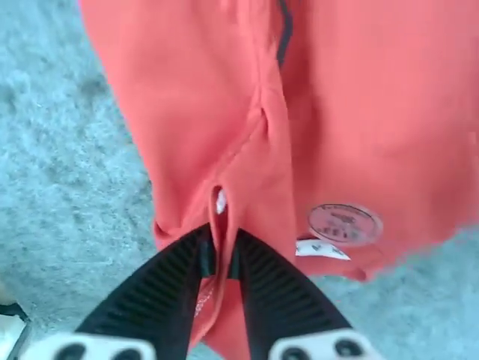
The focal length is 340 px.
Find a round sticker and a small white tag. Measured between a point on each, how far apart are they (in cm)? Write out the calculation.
Round sticker: at (344, 222), depth ~ 18.0 cm
Small white tag: at (318, 250), depth ~ 18.9 cm
Difference in the image plane ~ 2.0 cm
Depth difference = 18.9 - 18.0 = 0.9 cm
Distance = sqrt(difference in the image plane**2 + depth difference**2) = sqrt(2.0**2 + 0.9**2) = 2.2 cm
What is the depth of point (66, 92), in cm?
17.0
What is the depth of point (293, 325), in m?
0.08
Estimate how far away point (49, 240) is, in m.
0.21
